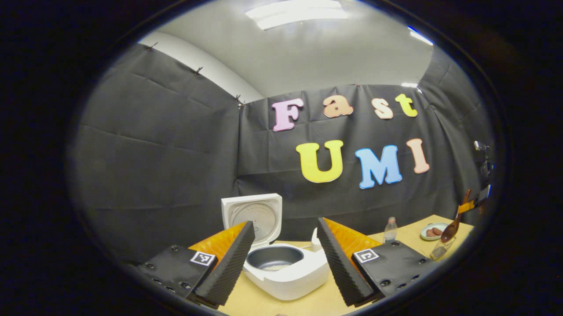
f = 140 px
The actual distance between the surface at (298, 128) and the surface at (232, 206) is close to 87 centimetres.
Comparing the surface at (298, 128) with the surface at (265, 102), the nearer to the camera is the surface at (298, 128).
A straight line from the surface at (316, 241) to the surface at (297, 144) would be 78 centimetres long.
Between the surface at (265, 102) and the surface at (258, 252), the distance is 141 centimetres.
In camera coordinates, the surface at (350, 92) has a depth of 104 centimetres.
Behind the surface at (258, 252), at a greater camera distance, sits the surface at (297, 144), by 61 centimetres.
